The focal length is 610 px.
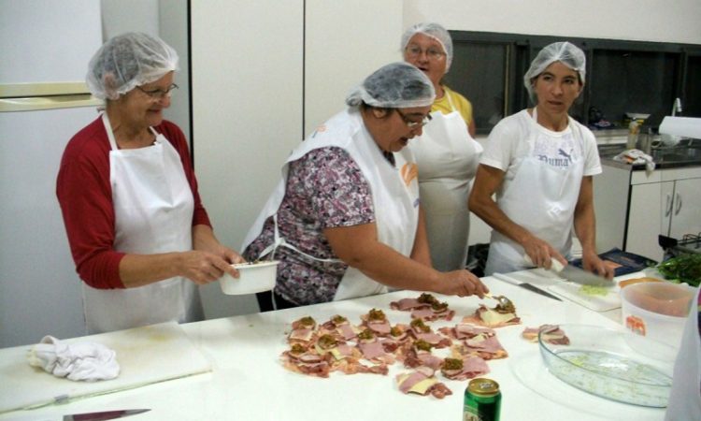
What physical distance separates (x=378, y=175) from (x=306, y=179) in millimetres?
224

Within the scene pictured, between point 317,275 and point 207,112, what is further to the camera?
point 207,112

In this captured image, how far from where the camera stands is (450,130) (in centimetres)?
234

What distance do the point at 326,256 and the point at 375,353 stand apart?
40 centimetres

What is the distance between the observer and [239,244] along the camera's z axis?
2654 mm

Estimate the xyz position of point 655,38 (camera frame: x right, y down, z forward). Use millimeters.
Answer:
(2160, -1214, 4348)

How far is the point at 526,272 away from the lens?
214 cm

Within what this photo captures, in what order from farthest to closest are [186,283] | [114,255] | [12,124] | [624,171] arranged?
[624,171], [12,124], [186,283], [114,255]

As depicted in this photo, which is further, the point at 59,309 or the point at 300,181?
the point at 59,309

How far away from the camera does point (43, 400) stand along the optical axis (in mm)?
1204

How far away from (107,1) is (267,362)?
6.55 ft

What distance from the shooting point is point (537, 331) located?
162cm

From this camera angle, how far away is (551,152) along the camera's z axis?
2197 millimetres

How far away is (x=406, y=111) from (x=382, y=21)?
3.64 ft

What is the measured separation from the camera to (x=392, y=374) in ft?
4.54

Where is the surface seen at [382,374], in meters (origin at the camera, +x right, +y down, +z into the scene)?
(0.07, 0.37, 1.38)

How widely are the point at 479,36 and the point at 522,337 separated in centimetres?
245

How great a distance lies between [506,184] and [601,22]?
7.95 ft

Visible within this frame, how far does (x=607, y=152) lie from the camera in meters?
4.11

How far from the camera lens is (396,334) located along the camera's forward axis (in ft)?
5.12

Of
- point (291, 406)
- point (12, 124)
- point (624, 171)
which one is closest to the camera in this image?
point (291, 406)

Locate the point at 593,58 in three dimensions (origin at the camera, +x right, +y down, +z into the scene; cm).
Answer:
(165, -103, 416)
